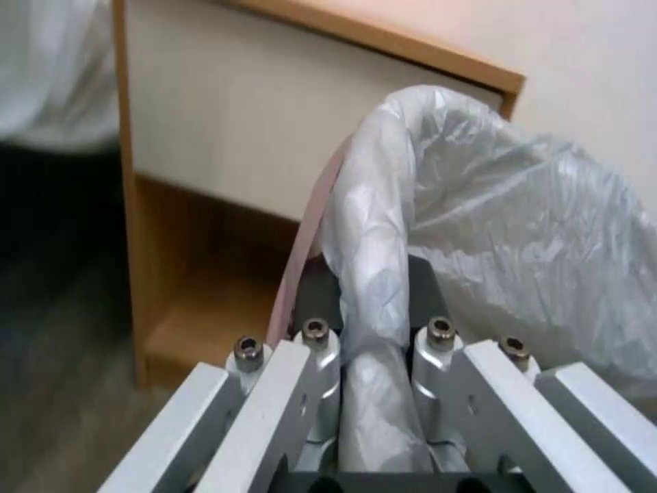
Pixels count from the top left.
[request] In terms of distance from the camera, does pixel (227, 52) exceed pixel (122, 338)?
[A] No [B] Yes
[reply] A
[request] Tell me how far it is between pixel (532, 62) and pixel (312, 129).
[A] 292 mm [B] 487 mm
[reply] B
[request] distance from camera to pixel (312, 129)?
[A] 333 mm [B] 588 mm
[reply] A
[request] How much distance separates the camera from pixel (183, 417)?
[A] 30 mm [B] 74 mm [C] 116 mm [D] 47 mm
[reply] B
